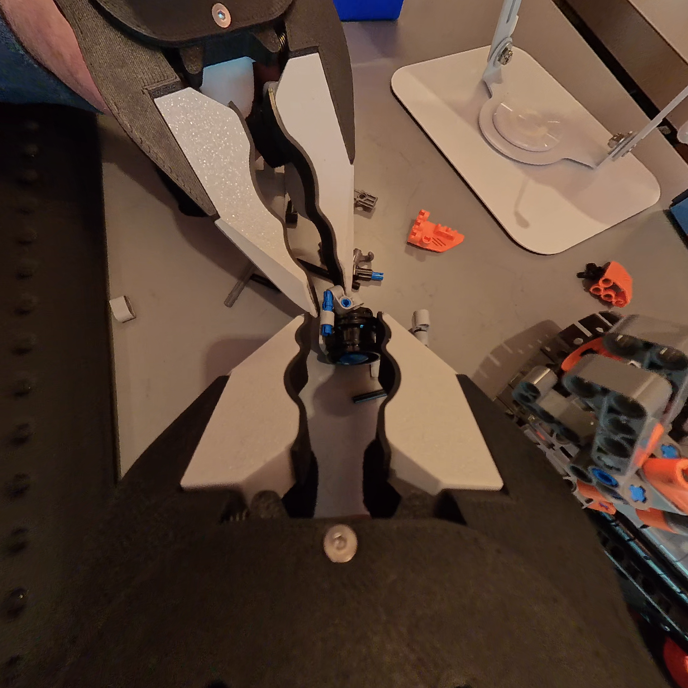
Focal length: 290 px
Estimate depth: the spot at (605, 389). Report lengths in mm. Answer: 62
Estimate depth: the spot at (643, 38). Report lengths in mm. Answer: 340
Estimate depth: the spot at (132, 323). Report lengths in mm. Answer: 173
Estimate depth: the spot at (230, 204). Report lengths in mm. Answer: 117
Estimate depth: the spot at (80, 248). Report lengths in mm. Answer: 170
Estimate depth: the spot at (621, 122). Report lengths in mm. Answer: 283
